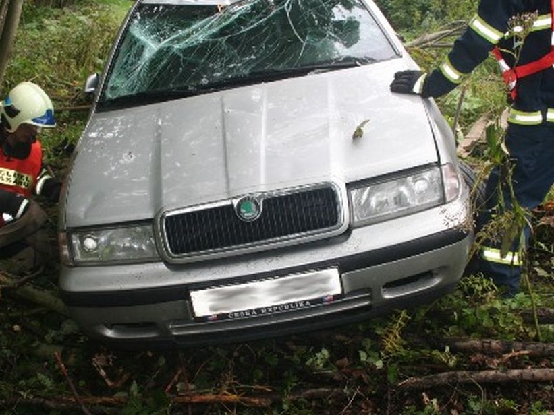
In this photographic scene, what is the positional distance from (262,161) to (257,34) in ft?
4.15

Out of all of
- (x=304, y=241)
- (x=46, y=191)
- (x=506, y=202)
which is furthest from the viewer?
(x=46, y=191)

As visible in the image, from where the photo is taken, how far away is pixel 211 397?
2.87m

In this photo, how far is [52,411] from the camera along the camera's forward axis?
3.03 meters

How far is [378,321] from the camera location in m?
3.12

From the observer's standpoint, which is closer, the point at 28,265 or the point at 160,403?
the point at 160,403

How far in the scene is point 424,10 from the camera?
1839 cm

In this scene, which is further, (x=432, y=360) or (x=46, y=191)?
(x=46, y=191)

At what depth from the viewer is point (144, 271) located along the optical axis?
277cm

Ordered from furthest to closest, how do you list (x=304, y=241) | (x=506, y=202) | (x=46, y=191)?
(x=46, y=191), (x=506, y=202), (x=304, y=241)

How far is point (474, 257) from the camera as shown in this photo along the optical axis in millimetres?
3370

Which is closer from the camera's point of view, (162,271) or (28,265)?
(162,271)

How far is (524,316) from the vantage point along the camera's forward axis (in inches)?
120

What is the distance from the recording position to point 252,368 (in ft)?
10.2

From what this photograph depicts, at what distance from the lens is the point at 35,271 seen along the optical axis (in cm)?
385

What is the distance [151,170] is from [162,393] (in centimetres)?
95

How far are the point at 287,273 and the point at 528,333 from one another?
1152mm

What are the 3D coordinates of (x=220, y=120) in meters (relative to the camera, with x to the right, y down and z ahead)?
(-0.26, -0.40, 3.17)

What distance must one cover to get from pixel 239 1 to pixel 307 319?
2259 millimetres

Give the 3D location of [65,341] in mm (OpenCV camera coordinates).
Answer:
(-1057, 668, 3455)

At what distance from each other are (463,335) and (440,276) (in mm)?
385

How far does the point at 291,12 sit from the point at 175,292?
198 centimetres

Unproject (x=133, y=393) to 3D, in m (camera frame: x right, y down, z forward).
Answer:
(-0.62, 0.80, 2.99)
